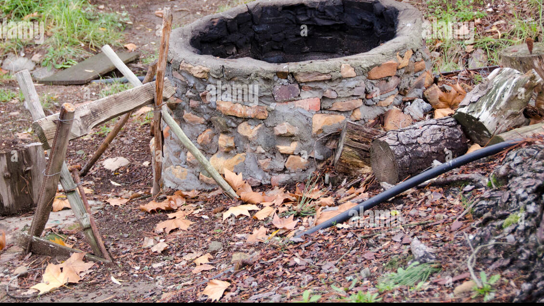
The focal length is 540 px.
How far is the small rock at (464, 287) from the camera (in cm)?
195.5
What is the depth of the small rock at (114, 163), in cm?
464.8
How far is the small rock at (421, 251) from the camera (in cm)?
221.7
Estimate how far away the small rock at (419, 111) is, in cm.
370.9
